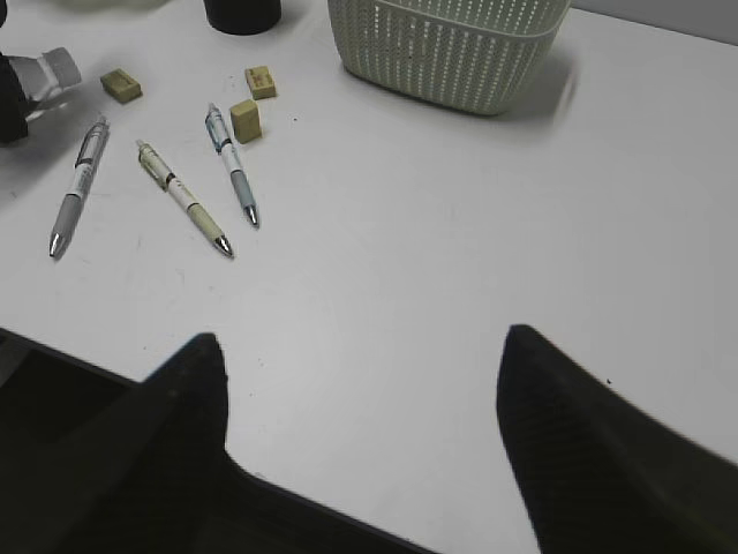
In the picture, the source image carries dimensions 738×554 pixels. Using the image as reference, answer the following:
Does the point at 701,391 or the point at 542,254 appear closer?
the point at 701,391

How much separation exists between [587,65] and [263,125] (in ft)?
1.09

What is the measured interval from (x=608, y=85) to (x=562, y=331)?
0.29 meters

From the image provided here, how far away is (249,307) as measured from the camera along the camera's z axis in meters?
0.39

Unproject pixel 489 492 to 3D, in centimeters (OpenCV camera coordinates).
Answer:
(6.6, 13.3, 31.9)

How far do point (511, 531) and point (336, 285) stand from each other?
18.7 cm

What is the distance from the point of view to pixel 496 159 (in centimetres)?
48.6

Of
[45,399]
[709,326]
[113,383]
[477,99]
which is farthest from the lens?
[45,399]

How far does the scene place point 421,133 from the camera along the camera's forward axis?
503mm

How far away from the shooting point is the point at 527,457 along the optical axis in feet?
0.34

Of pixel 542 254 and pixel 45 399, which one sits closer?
pixel 542 254

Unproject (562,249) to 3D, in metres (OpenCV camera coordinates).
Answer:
(0.143, -0.004, 0.427)

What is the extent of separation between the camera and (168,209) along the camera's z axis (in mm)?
439

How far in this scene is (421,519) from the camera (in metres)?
0.31

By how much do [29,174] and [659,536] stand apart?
19.93 inches

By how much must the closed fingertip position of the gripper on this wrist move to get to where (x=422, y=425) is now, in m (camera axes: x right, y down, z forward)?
(0.032, 0.077, 0.220)

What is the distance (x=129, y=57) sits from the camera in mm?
553

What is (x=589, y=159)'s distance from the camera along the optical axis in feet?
1.60

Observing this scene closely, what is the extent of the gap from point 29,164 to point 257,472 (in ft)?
1.05

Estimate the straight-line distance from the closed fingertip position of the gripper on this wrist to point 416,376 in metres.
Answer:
0.25

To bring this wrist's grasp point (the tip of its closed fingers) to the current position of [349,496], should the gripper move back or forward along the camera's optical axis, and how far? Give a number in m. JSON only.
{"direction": "forward", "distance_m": 0.195}

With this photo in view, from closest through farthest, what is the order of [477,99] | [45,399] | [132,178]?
[132,178], [477,99], [45,399]

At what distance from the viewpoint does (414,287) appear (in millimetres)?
401

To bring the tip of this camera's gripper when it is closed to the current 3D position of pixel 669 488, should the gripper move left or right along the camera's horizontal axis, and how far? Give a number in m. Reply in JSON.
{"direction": "right", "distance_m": 0.036}

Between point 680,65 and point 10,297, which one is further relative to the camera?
point 680,65

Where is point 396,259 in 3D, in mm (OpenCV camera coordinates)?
(18, 2, 416)

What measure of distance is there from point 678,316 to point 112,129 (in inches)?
18.52
